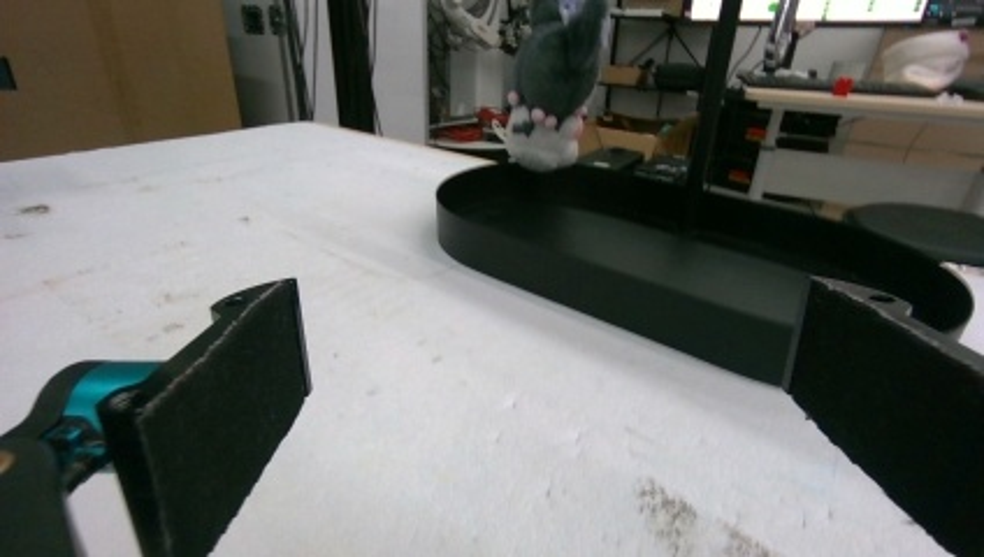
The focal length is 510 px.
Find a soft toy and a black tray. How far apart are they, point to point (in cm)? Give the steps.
Soft toy: pixel (558, 56), depth ≈ 32.4 cm
Black tray: pixel (572, 233), depth ≈ 35.2 cm
Gap across the image ≈ 11.2 cm
Depth gap = 35.2 - 32.4 = 2.8 cm
Straight-line distance = √(gap across the image² + depth gap²) = √(11.2² + 2.8²) = 11.5 cm
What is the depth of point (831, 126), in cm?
176.3
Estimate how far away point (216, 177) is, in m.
0.449
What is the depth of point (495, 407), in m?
0.195
